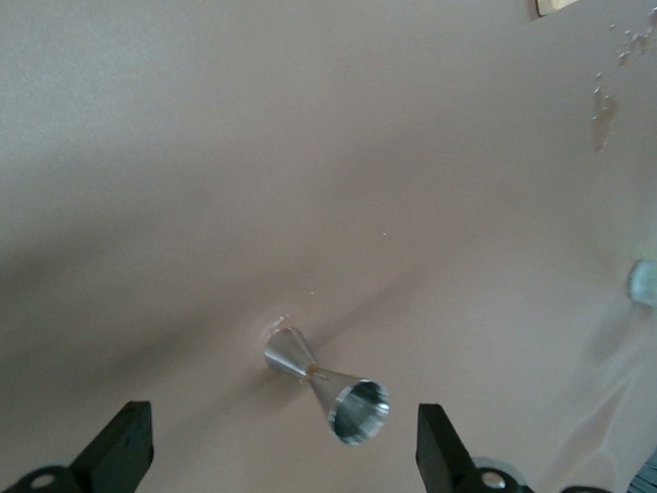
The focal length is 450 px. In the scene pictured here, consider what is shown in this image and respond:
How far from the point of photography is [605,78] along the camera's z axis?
0.59 m

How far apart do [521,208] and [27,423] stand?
53.3cm

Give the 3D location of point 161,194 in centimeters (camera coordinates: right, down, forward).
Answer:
(-12.2, -3.8, 32.5)

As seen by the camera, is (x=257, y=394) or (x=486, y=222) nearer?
(x=257, y=394)

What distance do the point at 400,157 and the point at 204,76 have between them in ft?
0.65

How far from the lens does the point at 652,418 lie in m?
0.89

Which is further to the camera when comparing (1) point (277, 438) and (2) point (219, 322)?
(1) point (277, 438)

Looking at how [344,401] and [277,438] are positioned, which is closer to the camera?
[344,401]

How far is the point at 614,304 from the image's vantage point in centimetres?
72.3

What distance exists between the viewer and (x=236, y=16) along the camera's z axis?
32.7 cm

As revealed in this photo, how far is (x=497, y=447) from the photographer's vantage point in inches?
24.62

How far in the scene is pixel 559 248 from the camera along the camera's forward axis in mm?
611

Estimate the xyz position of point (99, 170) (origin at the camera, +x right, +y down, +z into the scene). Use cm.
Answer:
(-15.6, -5.2, 30.0)

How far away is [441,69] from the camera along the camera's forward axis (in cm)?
44.0

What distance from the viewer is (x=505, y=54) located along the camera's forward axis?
0.48m

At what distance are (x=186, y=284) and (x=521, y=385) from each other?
495mm

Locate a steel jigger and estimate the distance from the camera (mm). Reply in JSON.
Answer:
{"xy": [322, 380], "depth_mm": 355}

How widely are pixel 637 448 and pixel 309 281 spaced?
846 mm
